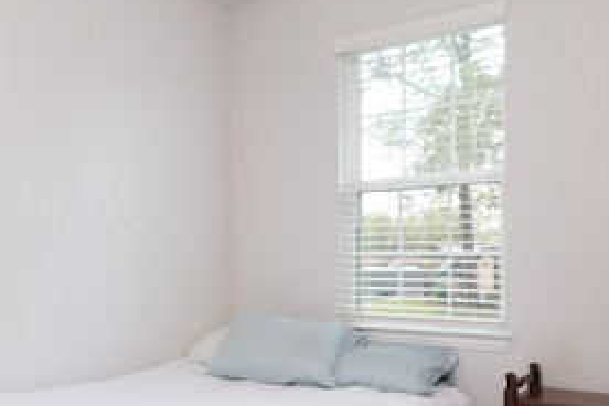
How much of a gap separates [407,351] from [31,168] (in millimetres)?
1971

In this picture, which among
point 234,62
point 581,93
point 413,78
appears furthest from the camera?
point 234,62

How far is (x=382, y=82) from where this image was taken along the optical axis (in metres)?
3.67

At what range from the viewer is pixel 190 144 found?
13.0 ft

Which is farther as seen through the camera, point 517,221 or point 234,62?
point 234,62

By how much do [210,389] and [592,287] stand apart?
179 centimetres

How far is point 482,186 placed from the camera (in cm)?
328

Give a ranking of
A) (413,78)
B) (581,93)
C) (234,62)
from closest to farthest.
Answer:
(581,93) → (413,78) → (234,62)

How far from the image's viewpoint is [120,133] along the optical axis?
11.7ft

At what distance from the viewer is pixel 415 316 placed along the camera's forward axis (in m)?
3.42

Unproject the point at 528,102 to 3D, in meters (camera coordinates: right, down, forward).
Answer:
(1.04, -0.45, 3.12)

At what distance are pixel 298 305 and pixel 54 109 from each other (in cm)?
166

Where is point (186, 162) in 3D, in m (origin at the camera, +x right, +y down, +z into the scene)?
(-0.68, -0.22, 3.93)

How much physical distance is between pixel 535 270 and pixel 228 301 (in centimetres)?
193

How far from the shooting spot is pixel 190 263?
3.91 m

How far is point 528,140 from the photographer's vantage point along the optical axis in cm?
310

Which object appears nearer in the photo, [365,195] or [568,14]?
[568,14]

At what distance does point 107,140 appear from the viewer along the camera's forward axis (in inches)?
138

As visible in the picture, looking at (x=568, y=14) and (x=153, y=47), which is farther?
(x=153, y=47)

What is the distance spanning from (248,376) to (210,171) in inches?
54.5

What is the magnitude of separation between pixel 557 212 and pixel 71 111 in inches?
93.4

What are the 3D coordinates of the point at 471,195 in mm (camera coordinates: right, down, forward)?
(836, -27, 3312)

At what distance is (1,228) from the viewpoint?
119 inches
